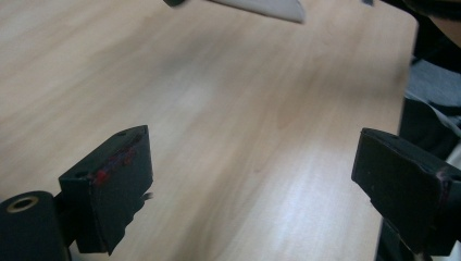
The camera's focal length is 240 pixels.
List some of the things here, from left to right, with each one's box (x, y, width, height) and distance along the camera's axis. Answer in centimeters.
1. black plastic part: [0, 191, 71, 70]; 5.7 cm
2. black plastic part: [59, 126, 93, 128]; 7.3 cm
3. black plastic part: [352, 128, 109, 128]; 7.3 cm

